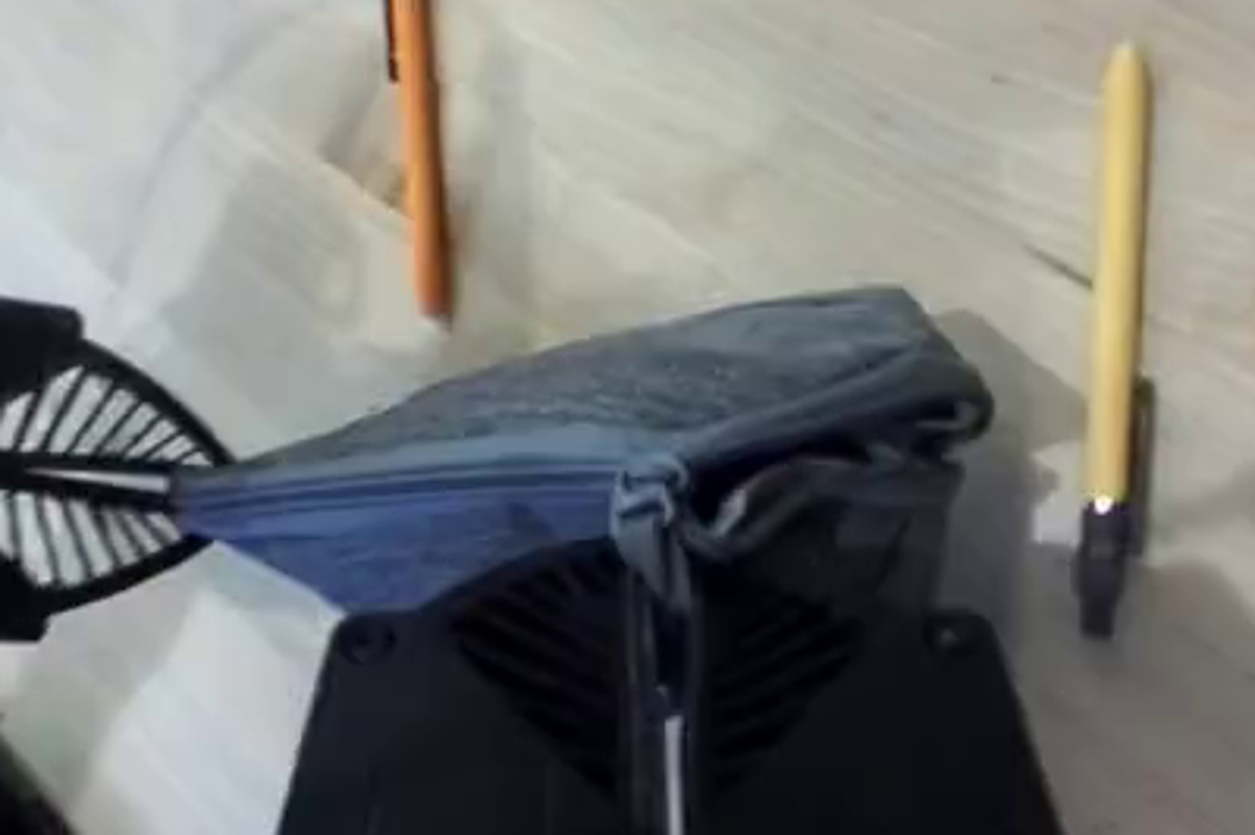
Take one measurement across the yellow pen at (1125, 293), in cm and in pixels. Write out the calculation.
Physical size ≈ 14.6 cm
Opposite edges: (1105, 636), (1140, 43)
Apparent size = √((1140 − 1105)² + (636 − 43)²) = 594 px
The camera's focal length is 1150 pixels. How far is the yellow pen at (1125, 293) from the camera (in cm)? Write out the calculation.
Depth = focal length × physical size / apparent size = 1150 × 14.6 / 594 = 28.3 cm
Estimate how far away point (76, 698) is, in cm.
46.6
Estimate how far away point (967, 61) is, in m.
0.307
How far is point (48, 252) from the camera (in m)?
0.481
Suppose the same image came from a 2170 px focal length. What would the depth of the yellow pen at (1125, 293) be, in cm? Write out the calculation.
Depth = focal length × physical size / apparent size = 2170 × 14.6 / 594 = 53.3 cm
